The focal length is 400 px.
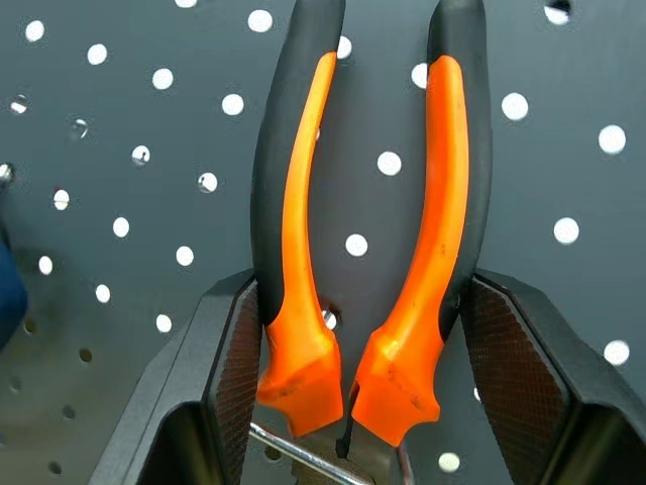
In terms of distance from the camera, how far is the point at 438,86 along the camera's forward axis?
8.8 cm

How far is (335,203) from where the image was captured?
10.9 centimetres

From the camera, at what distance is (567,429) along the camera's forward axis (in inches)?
2.36

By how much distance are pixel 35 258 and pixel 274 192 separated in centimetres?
9.4

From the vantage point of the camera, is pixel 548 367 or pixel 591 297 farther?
pixel 591 297

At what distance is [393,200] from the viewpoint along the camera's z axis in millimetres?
106

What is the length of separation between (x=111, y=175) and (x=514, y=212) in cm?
11.5

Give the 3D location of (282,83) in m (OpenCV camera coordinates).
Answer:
(-0.008, -0.034, 0.086)

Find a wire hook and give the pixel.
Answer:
(293, 452)

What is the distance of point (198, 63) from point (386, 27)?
5.3cm

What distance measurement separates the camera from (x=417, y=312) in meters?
0.09

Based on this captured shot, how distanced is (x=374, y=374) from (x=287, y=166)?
0.157 feet

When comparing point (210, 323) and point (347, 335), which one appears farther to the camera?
point (347, 335)

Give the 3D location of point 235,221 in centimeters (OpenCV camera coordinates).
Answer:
(-2.3, -0.6, 11.5)

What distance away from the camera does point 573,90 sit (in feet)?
0.33

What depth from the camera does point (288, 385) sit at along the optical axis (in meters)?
0.09

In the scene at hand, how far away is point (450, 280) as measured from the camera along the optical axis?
0.09 meters
